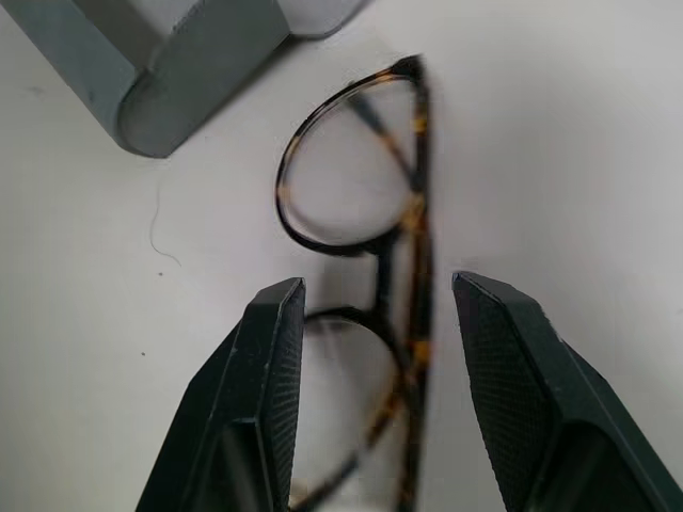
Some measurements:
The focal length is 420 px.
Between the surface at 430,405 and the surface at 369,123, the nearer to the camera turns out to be the surface at 430,405.
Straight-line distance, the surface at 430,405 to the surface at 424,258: 4.3 cm.
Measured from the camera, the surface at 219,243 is 13.4 cm away.
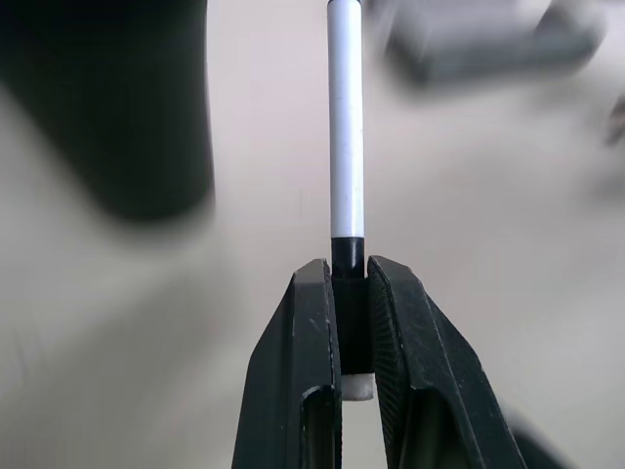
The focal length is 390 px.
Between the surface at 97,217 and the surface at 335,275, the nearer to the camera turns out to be the surface at 335,275.
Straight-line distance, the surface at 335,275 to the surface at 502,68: 26.1 cm.
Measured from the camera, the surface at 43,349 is 16.3 cm away.
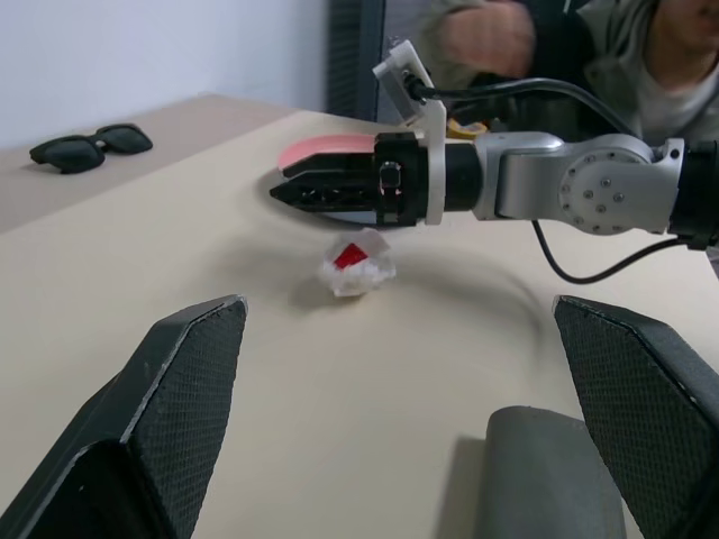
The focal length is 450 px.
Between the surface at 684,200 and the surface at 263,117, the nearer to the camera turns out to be the surface at 684,200.
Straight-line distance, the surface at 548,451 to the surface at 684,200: 17.6 cm.
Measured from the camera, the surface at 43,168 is 51.2 cm away.
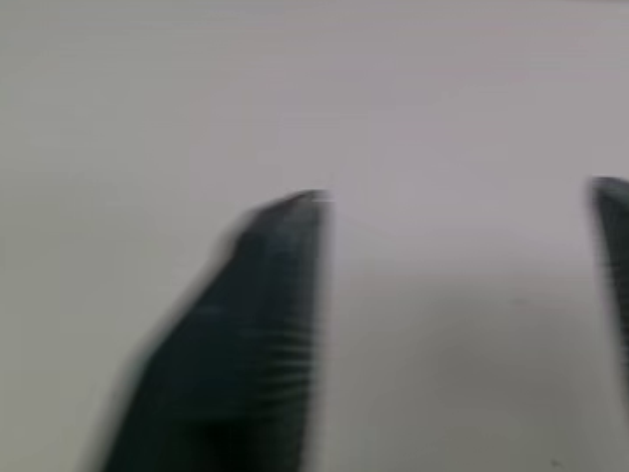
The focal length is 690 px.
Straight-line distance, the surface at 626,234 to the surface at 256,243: 4.8 cm.
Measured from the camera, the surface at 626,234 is 8.7 cm away.
